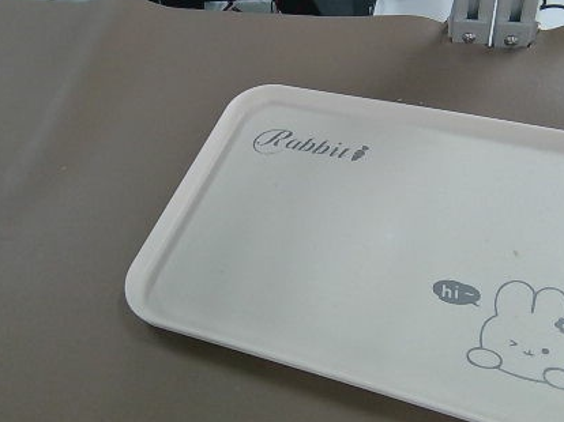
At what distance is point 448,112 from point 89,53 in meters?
0.330

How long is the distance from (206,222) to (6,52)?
307 mm

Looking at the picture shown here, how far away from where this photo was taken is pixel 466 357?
1.167 feet

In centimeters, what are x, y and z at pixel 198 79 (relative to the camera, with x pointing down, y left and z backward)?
(-11.2, 7.1, -54.2)

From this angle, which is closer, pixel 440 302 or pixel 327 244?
pixel 440 302

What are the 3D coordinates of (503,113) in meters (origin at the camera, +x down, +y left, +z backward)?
(-0.073, -0.165, -0.468)

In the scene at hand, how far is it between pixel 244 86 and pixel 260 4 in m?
0.196

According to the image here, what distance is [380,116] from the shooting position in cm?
48.1

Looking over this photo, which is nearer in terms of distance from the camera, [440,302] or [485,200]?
[440,302]

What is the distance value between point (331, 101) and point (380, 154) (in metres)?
0.065

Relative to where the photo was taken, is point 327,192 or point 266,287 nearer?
point 266,287

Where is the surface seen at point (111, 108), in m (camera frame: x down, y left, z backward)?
(-0.086, 0.143, -0.534)

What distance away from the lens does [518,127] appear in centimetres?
44.6

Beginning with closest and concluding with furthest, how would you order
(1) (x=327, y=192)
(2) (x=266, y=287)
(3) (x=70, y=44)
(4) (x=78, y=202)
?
1. (2) (x=266, y=287)
2. (1) (x=327, y=192)
3. (4) (x=78, y=202)
4. (3) (x=70, y=44)

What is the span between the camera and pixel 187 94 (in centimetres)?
53.2

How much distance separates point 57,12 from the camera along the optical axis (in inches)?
24.97

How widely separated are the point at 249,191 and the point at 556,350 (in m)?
0.227

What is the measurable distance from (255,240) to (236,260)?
0.020 meters

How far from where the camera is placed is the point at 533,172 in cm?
42.9

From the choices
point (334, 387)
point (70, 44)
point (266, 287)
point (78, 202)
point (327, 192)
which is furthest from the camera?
point (70, 44)

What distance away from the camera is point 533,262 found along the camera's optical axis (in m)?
0.387

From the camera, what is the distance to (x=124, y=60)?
0.572 metres

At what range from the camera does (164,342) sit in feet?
1.284
